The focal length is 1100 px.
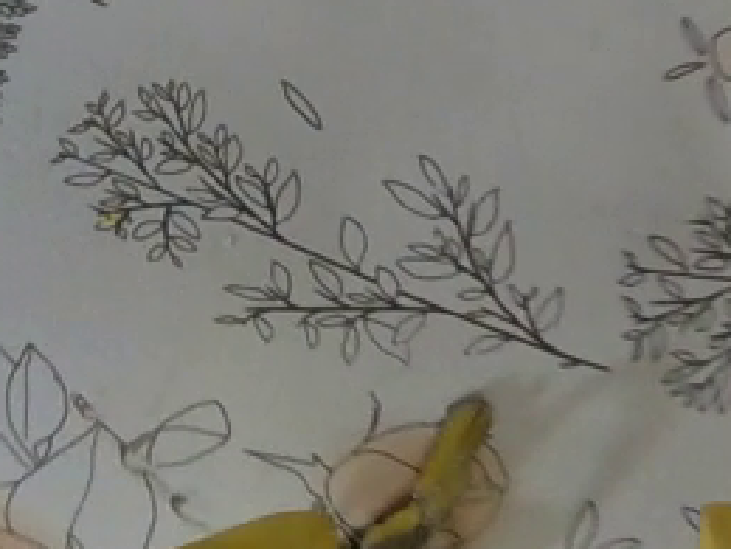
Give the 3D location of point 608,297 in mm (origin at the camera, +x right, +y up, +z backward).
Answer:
(26, -2, -115)

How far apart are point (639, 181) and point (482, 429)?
3.2 centimetres

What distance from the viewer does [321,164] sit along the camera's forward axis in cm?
11.1

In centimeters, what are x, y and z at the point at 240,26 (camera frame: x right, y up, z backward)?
(-1.2, 2.4, -10.7)

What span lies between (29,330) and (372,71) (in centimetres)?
4.5

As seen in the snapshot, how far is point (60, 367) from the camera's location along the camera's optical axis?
12.0cm

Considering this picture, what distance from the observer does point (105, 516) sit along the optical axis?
0.414ft

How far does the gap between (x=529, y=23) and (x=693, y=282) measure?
33 mm

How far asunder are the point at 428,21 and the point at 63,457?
6.0 centimetres

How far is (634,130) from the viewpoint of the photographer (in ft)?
0.356

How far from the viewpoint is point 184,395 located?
121 mm

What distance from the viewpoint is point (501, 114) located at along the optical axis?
0.356ft

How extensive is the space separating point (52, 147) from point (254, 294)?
2.5 cm

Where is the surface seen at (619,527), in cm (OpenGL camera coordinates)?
(2.9, -2.8, -12.4)

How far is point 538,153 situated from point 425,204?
13mm

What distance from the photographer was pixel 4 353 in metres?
0.120

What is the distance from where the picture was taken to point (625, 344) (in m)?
0.116

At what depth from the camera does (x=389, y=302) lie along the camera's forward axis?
0.381ft
